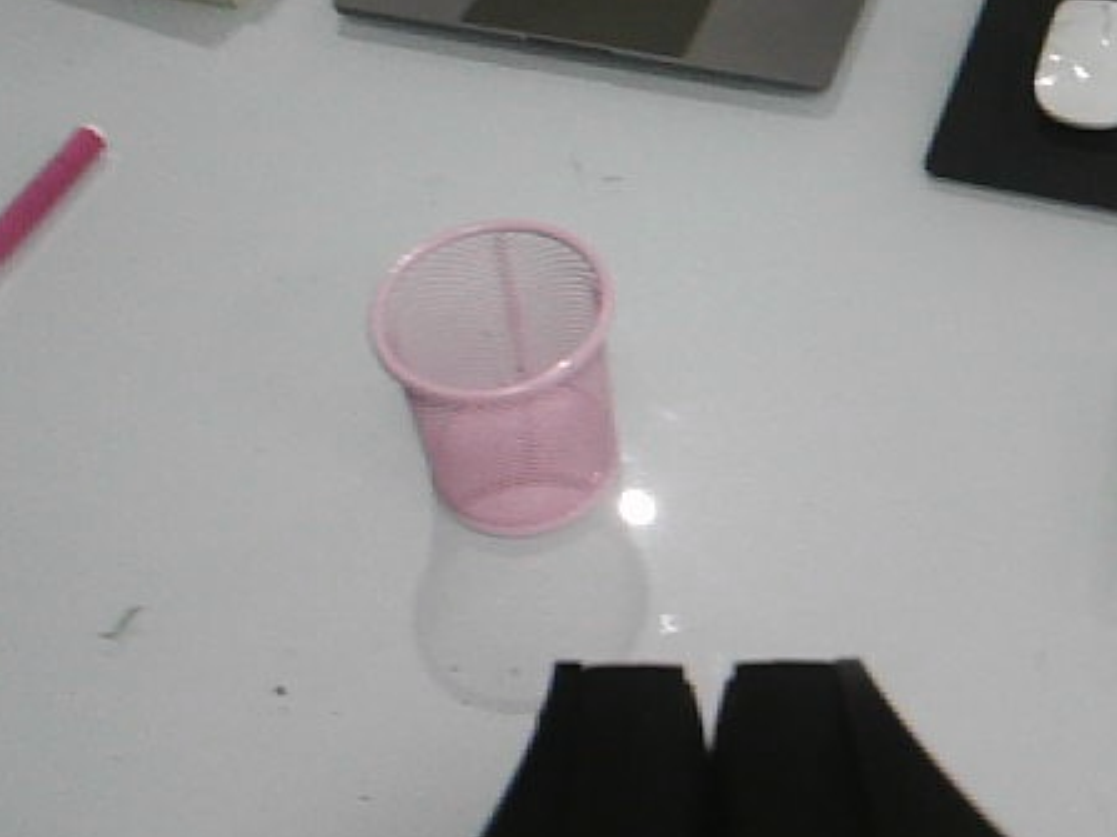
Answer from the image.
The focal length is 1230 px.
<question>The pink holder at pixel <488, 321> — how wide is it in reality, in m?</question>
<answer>Roughly 0.075 metres</answer>
